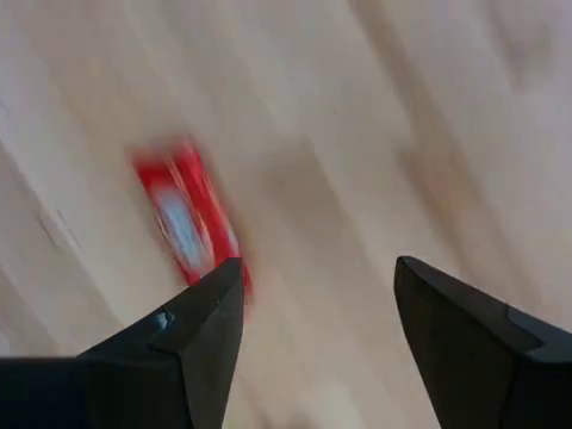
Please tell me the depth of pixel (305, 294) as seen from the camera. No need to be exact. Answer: around 190 millimeters
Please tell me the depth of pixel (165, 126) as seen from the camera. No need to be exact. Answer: around 185 millimeters
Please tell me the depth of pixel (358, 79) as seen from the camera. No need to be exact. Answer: around 168 millimeters
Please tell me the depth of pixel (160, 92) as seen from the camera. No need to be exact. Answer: around 183 millimeters
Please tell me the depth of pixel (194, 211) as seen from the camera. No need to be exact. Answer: around 176 millimeters
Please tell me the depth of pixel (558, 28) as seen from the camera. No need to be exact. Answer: around 152 millimeters
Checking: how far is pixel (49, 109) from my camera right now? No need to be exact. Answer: around 193 millimeters
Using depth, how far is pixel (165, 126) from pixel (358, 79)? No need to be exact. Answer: around 92 millimeters
